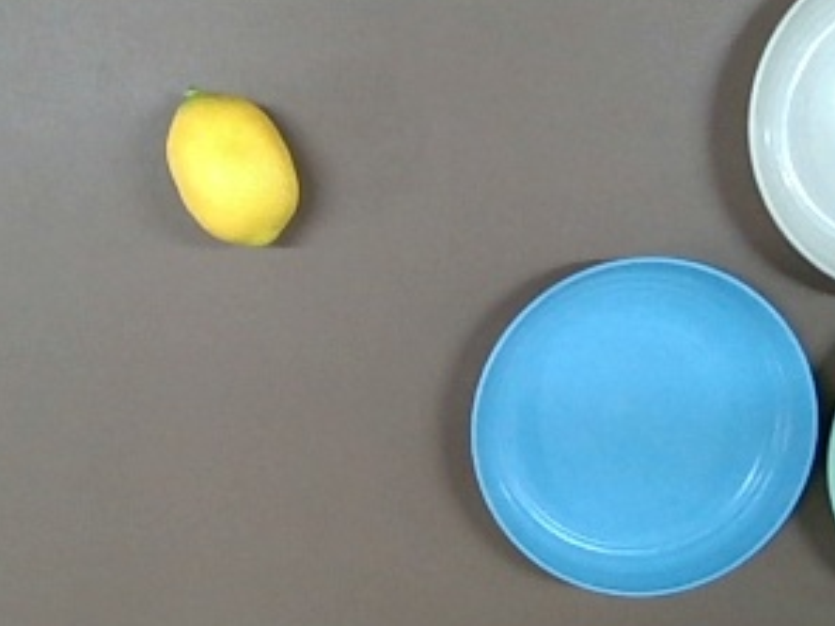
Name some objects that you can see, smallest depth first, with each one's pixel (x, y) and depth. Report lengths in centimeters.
1. yellow lemon: [232, 167]; 55.8 cm
2. blue plate: [650, 424]; 64.0 cm

